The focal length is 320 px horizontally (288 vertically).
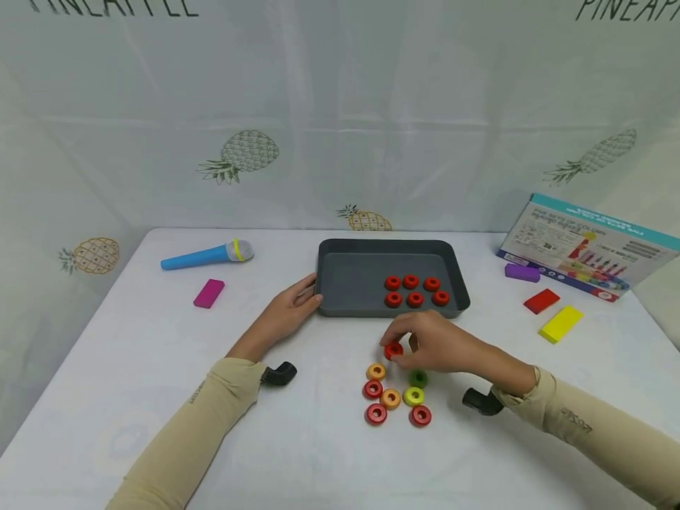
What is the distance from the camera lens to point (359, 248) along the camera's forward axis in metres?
0.646

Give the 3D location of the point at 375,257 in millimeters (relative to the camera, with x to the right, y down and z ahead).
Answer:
(70, 7, 640)

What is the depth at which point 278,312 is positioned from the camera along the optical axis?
1.616 feet

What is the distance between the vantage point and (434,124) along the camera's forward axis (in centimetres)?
49.2

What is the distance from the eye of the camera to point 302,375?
49.5cm

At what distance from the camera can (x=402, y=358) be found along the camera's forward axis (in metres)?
0.428

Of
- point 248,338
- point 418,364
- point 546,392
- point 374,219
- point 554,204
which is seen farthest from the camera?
point 374,219

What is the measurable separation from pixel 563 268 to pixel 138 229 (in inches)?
33.93

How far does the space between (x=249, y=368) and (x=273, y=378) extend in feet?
0.145

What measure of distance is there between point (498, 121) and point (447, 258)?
285mm

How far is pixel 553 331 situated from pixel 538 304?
6.1cm

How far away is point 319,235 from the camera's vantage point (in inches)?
28.33

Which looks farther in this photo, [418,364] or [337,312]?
[337,312]

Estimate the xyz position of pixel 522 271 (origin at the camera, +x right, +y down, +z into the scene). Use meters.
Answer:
(0.363, 0.036, 0.637)

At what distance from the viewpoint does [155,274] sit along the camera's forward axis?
24.92 inches

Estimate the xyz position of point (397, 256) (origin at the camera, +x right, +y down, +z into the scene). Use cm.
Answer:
(11.6, 0.4, 64.9)

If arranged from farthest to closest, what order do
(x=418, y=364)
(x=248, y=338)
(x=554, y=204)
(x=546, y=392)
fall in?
(x=554, y=204)
(x=248, y=338)
(x=418, y=364)
(x=546, y=392)

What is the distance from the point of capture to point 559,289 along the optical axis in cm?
60.4

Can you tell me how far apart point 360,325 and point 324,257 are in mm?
167

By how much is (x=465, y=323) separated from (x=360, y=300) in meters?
0.189

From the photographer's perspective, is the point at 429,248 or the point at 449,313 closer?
the point at 449,313

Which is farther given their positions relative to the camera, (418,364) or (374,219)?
(374,219)

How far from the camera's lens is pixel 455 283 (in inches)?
24.17
